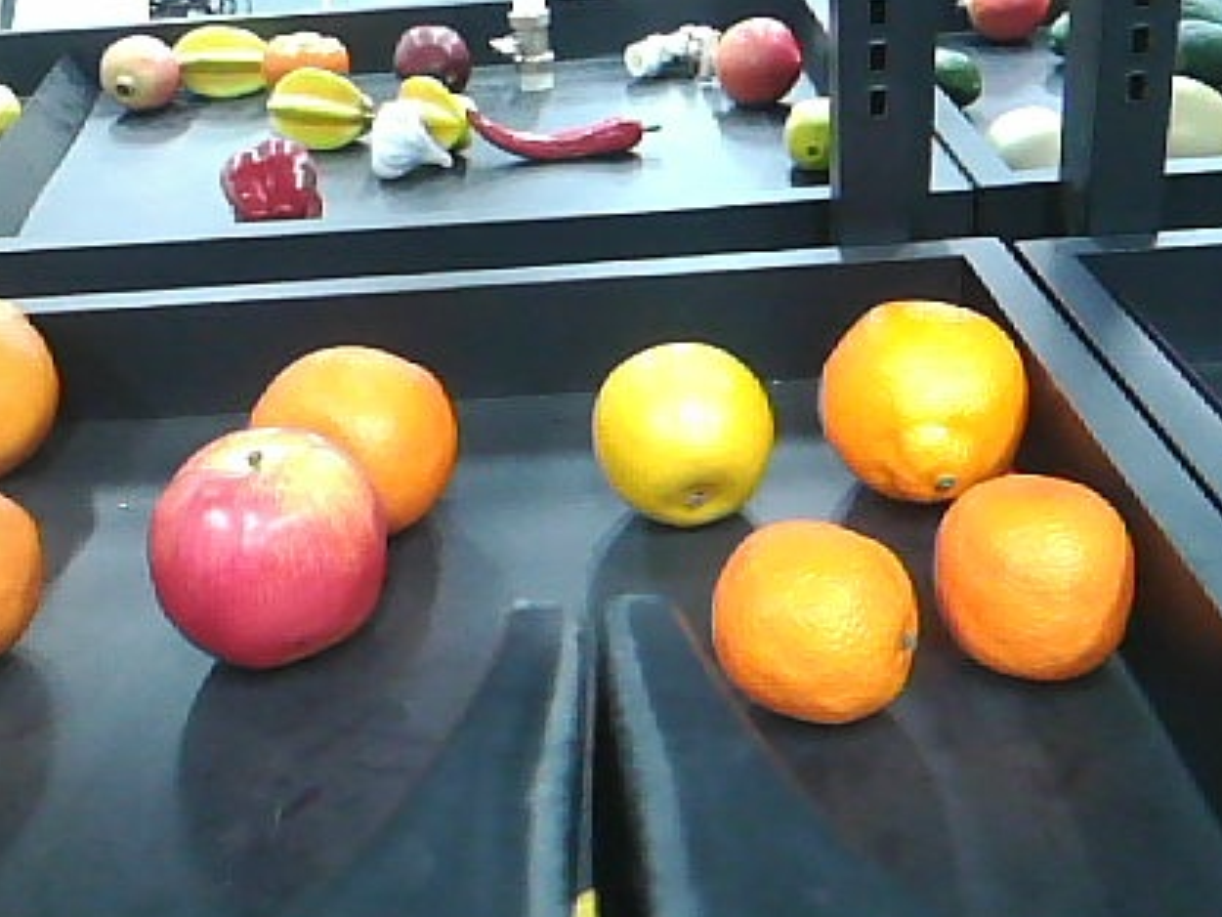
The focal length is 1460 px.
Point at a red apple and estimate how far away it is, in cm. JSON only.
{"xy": [271, 517], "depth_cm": 56.3}
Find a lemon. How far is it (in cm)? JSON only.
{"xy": [681, 414], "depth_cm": 64.3}
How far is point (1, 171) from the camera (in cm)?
119.9
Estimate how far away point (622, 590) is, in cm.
63.4
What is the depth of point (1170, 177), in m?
0.86
